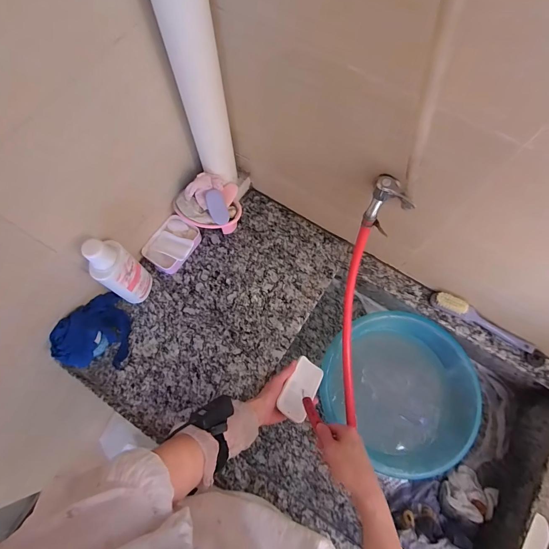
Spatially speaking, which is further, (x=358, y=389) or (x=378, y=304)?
(x=378, y=304)

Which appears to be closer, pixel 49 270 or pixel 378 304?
pixel 49 270

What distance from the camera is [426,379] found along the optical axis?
779 mm

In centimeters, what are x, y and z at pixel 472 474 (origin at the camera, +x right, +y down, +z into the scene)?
(46.4, 47.1, 73.5)

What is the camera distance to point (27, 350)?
623 millimetres

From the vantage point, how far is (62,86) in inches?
16.02

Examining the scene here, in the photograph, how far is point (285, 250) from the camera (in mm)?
775

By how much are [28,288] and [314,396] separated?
0.569m

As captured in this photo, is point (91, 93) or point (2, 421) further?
point (2, 421)

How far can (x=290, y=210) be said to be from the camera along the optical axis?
2.677 feet

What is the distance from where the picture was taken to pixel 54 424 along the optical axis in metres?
0.818

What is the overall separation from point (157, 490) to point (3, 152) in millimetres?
449

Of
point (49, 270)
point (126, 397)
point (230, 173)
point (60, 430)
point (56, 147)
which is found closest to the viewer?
point (56, 147)

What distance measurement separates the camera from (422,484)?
2.406 ft

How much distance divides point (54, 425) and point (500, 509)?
1.099 metres

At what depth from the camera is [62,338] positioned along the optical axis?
1.966ft

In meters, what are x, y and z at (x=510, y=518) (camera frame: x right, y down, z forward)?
(0.497, 0.513, 0.657)

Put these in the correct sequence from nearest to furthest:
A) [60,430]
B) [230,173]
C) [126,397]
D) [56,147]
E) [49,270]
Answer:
[56,147]
[49,270]
[126,397]
[230,173]
[60,430]

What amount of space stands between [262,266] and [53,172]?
17.25 inches

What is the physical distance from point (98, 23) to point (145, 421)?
0.659 metres

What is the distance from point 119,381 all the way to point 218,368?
0.212m

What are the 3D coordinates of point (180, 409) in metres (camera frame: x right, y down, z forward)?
(-0.194, 0.280, 0.642)

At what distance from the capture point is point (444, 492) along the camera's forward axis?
2.331 feet
